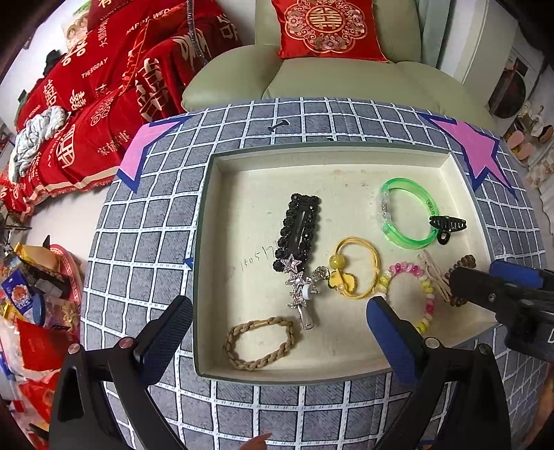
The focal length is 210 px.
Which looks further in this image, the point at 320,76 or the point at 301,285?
the point at 320,76

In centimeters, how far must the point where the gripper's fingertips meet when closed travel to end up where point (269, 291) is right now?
5.5

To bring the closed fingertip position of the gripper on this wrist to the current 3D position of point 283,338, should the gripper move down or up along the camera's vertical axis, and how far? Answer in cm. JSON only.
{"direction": "down", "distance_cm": 5.1}

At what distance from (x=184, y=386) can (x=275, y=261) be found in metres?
0.156

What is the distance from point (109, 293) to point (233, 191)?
201mm

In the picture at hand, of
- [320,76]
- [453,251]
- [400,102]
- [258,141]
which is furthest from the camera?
[320,76]

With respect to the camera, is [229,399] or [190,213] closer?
[229,399]

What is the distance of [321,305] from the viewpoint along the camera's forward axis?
17.4 centimetres

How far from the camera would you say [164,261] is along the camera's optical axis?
205 millimetres

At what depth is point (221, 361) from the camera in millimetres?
159

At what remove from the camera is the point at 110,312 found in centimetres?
18.7

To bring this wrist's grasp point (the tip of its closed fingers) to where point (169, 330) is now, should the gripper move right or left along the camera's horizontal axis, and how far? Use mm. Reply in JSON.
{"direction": "left", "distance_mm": 49}

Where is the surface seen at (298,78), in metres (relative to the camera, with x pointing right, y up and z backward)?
(0.055, 0.460, -0.495)

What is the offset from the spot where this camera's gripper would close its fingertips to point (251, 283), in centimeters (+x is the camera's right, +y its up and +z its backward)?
(-2.5, -0.7, -5.6)

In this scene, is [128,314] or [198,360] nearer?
[198,360]

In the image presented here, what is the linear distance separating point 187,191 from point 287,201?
12.1 centimetres

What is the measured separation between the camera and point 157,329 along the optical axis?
0.074 meters

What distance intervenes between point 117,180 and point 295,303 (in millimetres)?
324

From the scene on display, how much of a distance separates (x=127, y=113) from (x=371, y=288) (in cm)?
98.5

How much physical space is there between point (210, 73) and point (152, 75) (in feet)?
0.782

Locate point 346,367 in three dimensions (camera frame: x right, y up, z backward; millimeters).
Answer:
(56, -110, -149)

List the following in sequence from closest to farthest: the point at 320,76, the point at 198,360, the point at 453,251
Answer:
1. the point at 198,360
2. the point at 453,251
3. the point at 320,76

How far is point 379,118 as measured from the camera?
262 millimetres

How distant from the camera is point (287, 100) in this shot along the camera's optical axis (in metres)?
0.293

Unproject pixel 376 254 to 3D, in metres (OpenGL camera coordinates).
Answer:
(0.087, -0.016, -0.179)

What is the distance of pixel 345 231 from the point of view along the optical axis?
0.646ft

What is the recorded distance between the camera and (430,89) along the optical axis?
0.436 metres
